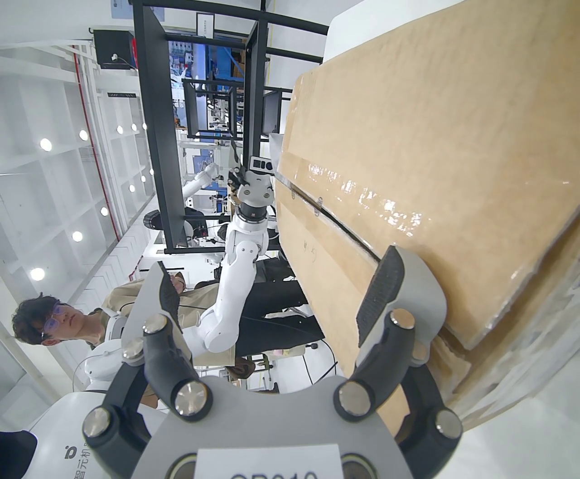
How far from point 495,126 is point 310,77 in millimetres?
200

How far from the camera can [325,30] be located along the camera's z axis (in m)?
0.63

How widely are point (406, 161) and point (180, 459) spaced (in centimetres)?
13.1

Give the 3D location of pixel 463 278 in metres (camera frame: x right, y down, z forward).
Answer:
(0.065, 0.014, 0.077)

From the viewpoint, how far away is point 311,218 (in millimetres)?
214

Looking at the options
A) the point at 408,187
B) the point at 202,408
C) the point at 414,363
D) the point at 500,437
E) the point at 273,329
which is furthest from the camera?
the point at 273,329

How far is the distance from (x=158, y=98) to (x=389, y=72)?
0.84m

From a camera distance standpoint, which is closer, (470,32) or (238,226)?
(470,32)

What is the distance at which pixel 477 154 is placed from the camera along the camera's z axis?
72 mm

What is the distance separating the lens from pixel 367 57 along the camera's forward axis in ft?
0.42

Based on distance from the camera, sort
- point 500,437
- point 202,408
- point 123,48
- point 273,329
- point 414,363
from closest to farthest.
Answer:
point 202,408
point 414,363
point 500,437
point 273,329
point 123,48

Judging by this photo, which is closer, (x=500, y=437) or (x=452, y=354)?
(x=452, y=354)

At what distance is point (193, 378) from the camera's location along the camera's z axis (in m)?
0.07

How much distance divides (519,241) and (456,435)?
5.9 cm

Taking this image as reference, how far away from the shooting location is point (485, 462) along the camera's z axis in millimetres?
207

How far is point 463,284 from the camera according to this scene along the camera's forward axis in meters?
0.08

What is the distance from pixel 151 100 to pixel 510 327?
2.857 ft

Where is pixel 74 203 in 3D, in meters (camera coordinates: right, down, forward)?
(-3.899, -0.678, 3.851)

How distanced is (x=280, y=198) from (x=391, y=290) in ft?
0.83

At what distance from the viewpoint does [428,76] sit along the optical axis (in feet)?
0.30

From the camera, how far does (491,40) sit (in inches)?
2.71

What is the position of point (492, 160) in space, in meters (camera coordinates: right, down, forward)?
(0.068, -0.026, 0.067)

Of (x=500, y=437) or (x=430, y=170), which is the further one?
(x=500, y=437)
